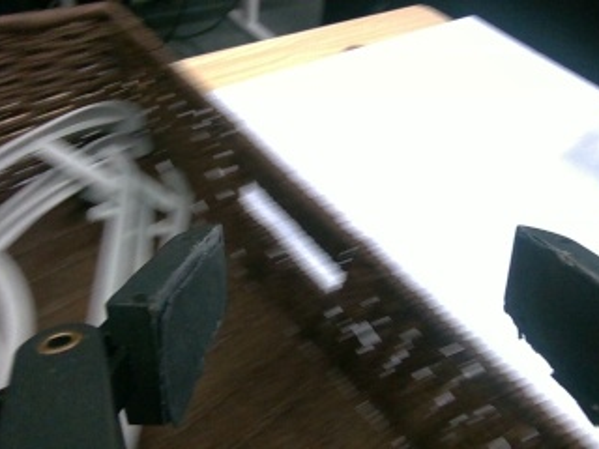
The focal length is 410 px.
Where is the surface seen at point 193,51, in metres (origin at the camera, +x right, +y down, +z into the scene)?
(-0.440, -0.726, 1.726)

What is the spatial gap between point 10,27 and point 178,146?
0.108 m

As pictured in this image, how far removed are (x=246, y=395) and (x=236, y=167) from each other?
0.130 m

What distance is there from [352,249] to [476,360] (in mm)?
66

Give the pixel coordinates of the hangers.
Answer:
[8, 227]

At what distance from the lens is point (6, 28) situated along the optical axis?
238 millimetres

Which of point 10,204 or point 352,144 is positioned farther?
point 352,144

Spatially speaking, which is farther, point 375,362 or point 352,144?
point 352,144

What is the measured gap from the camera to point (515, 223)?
0.359m

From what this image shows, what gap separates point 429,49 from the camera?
22.13 inches

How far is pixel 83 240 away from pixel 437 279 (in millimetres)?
255

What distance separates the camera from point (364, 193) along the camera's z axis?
35.7 cm

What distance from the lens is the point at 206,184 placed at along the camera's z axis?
10.54 inches

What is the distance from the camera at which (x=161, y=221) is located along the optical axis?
29.8 centimetres

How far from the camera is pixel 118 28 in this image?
26.6cm

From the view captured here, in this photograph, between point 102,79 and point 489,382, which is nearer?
point 489,382

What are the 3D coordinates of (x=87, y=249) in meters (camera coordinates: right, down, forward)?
(-0.141, 0.017, 0.280)

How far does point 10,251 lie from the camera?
10.75 inches
